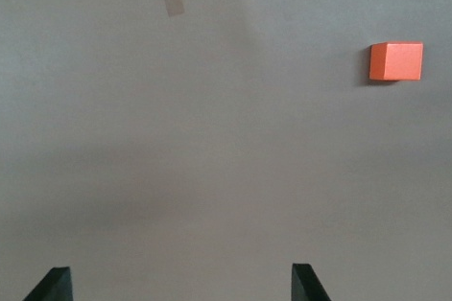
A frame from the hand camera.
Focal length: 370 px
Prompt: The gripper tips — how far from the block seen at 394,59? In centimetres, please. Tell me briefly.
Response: About 44.0 cm.

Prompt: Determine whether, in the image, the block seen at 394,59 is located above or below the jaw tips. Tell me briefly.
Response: The block seen at 394,59 appears above the jaw tips in the image.

